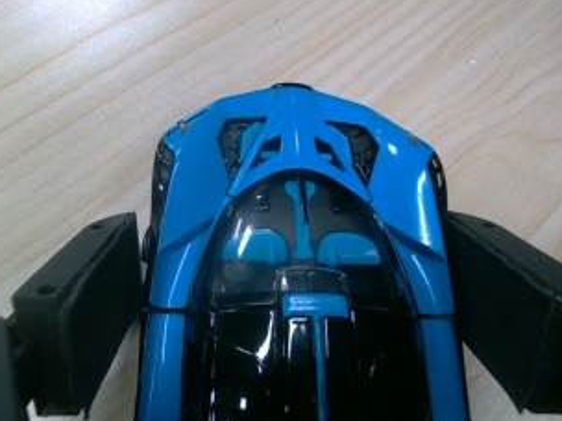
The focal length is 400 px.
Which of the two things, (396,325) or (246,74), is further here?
(246,74)

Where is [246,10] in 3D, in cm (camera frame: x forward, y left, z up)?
(14.0, 1.2, 7.1)

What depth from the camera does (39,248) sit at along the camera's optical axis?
10.1 centimetres

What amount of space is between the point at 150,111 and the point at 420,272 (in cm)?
9.0

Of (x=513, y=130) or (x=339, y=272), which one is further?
(x=513, y=130)

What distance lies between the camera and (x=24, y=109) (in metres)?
0.12

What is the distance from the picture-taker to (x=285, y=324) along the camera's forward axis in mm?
64

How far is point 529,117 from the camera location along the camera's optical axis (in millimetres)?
137

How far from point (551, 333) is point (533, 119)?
0.324ft

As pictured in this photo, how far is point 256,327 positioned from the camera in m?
0.07

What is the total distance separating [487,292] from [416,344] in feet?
0.06

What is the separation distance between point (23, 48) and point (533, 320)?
0.501 ft

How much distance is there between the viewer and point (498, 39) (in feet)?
0.49

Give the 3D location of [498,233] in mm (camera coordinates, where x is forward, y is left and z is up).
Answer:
(80, -41, -4)

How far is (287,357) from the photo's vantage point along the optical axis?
6.3 cm

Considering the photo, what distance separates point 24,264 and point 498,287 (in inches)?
4.23

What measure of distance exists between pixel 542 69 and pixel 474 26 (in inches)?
1.08

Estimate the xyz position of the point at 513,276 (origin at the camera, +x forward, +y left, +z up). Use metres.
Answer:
(0.068, -0.038, -0.011)

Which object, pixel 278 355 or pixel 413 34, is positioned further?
pixel 413 34

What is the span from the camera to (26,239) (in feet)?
0.33

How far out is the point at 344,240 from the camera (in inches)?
2.92
